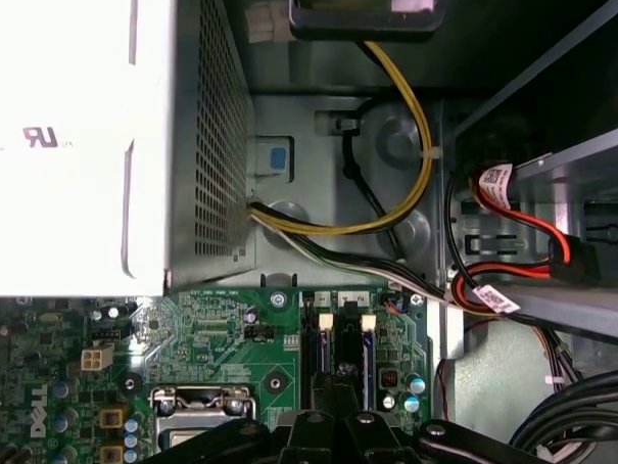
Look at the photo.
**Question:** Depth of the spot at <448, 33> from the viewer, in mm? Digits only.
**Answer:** 158

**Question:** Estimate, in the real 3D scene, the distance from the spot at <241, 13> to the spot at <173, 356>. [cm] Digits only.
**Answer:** 16.4

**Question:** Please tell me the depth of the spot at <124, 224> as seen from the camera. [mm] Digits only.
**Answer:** 73

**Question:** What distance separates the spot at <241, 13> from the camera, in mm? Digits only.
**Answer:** 140

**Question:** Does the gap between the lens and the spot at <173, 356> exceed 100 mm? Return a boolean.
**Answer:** True

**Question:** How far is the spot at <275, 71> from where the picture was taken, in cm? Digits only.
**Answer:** 19.8

